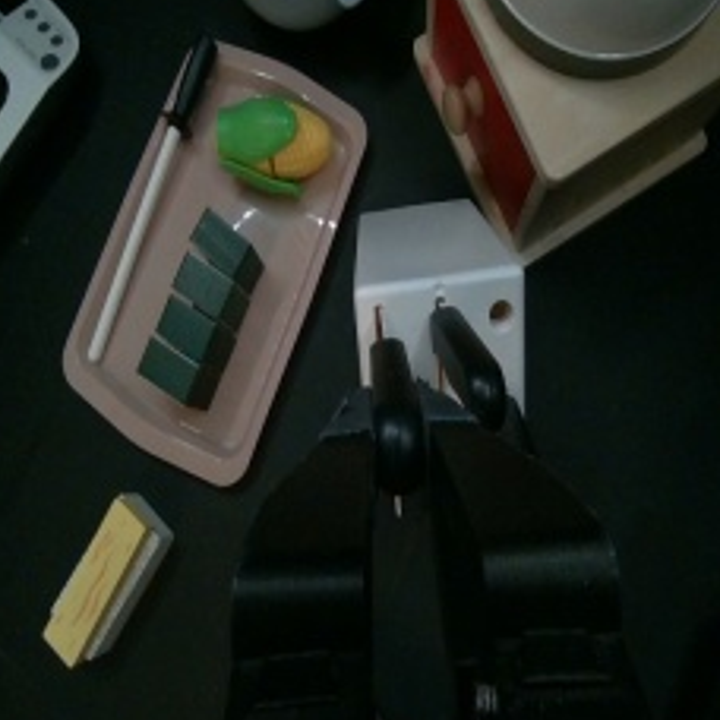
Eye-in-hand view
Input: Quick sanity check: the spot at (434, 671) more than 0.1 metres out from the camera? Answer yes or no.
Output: Yes
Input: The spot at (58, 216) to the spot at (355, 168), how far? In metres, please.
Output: 0.231
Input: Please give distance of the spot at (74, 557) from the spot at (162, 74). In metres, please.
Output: 0.277
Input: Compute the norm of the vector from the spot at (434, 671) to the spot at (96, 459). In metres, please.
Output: 0.254
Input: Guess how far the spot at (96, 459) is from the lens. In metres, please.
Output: 0.350
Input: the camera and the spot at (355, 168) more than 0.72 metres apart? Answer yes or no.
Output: No
